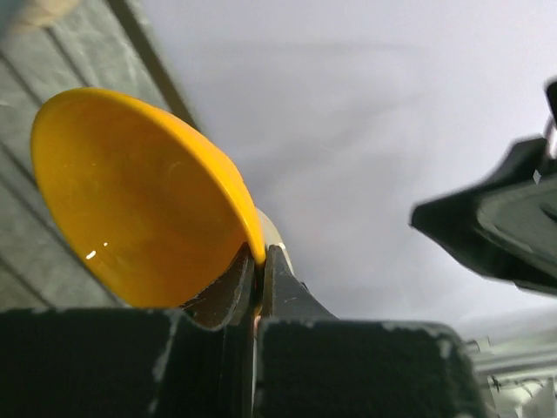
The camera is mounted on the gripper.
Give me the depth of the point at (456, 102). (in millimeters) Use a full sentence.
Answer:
The distance between the lens and the point at (456, 102) is 465mm.
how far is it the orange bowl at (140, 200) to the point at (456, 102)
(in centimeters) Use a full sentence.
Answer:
As the crow flies, the orange bowl at (140, 200) to the point at (456, 102) is 45cm.
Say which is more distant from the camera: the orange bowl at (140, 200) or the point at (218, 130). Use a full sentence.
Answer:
Of the orange bowl at (140, 200) and the point at (218, 130), the one sitting further away is the point at (218, 130).
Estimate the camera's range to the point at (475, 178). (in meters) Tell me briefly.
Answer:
The depth of the point at (475, 178) is 0.52m.
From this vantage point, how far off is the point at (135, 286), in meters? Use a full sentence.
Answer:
The point at (135, 286) has a depth from the camera of 0.18m.
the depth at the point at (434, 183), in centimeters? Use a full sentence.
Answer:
In this image, the depth of the point at (434, 183) is roughly 53cm.
